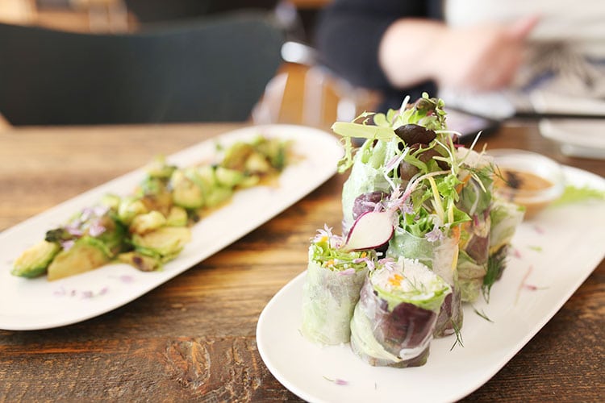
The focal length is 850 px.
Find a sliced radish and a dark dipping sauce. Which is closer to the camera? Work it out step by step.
Sliced radish: pixel (370, 230), depth ~ 48.7 cm
Dark dipping sauce: pixel (523, 189), depth ~ 65.8 cm
Depths: 48.7 < 65.8
Answer: sliced radish
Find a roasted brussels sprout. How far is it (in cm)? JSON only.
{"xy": [79, 258], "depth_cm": 58.0}
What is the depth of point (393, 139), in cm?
49.8
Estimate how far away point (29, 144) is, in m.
0.818
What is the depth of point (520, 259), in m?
0.592
